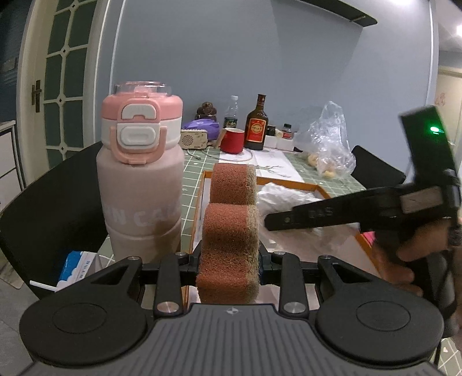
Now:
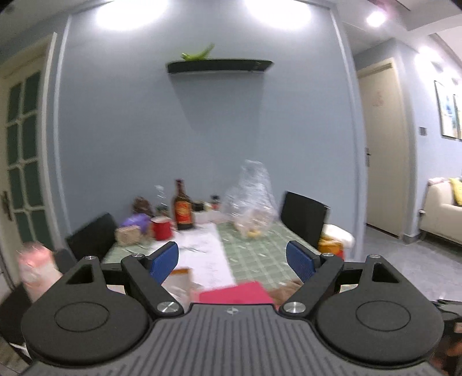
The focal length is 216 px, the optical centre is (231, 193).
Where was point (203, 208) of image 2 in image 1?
[274, 133]
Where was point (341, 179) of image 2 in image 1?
[398, 155]
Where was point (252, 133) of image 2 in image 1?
[338, 77]
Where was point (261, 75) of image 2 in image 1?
[359, 29]
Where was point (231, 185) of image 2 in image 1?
[305, 120]
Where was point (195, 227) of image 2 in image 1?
[263, 149]
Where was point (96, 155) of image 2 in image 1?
[165, 49]
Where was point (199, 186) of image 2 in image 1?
[273, 109]
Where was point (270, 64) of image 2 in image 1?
[374, 23]
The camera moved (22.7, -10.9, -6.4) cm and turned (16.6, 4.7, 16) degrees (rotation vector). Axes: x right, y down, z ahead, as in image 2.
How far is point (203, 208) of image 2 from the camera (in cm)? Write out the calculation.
Same point in image 1: (274, 133)
Lens distortion: small
Corrected for the turn = (274, 133) rotated by (-16.6, -4.7, -16) degrees = (246, 190)
Shift in x = 246 - 203 = 43 px
Pixels from centre = 246 - 231 = 15 px
Depth = (focal length · move right - pixels from centre · move ahead) / shift = (216 · 22.7 - 15 · (-6.4)) / 43 = (4903.2 - (-96)) / 43 = 4999.2 / 43 = 116.3 cm
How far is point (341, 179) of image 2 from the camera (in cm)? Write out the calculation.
Same point in image 1: (398, 155)
Lens distortion: too large to triangulate
Depth by eye ≈ 140.7 cm
